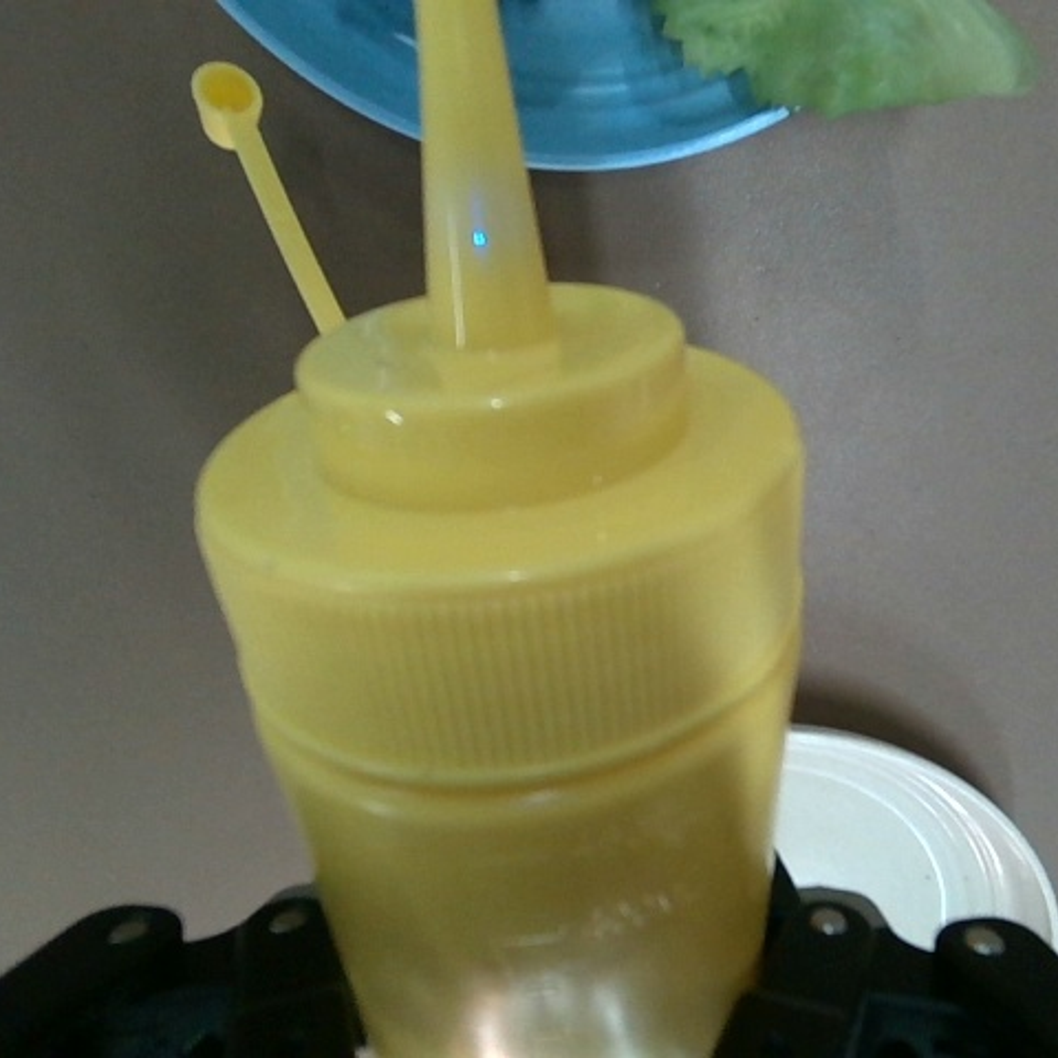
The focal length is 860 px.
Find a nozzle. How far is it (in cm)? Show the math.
Location: (461, 87)
Edges: (423, 181), (523, 165)
Size in pixels = √((523 − 423)² + (181 − 165)²) = 101 px
True size ≈ 1.8 cm
Depth = focal length × true size / size in pixels = 860 × 1.8 / 101 = 15.3 cm
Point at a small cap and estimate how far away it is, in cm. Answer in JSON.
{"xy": [878, 825], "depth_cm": 26.9}
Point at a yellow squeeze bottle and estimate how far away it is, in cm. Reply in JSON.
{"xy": [501, 549], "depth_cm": 6.5}
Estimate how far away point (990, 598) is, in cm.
25.7
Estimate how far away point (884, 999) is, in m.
0.104
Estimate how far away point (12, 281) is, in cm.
21.7
